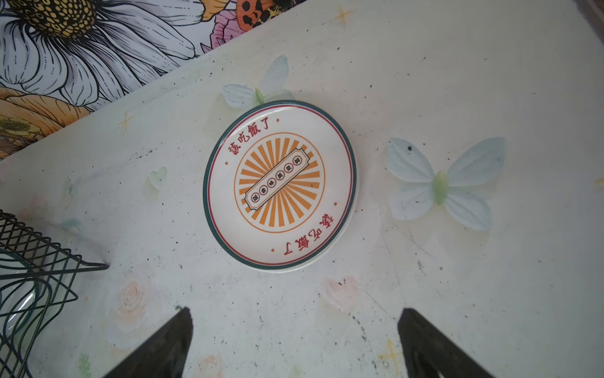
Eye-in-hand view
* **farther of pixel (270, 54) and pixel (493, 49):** pixel (270, 54)
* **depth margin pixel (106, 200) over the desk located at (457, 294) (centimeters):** 15
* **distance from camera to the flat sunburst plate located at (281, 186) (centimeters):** 25
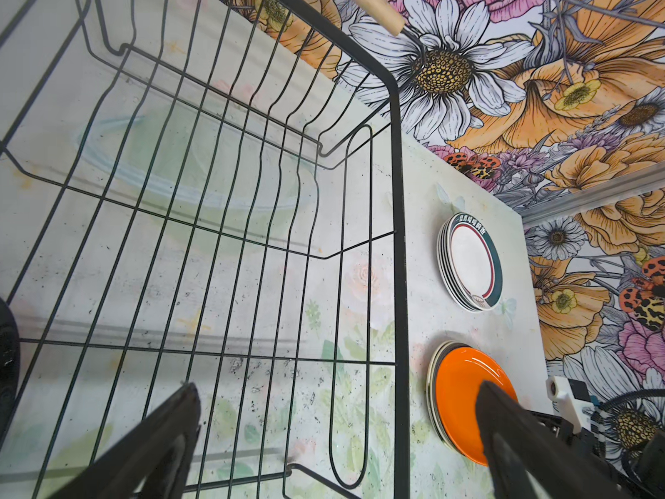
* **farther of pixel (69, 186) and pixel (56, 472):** pixel (69, 186)
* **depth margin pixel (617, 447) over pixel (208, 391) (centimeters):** 31
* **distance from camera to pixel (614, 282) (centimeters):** 66
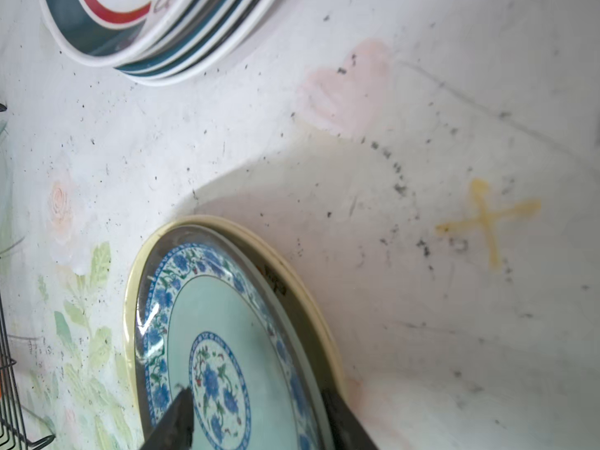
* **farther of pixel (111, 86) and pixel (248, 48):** pixel (111, 86)
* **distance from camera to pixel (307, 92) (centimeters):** 12
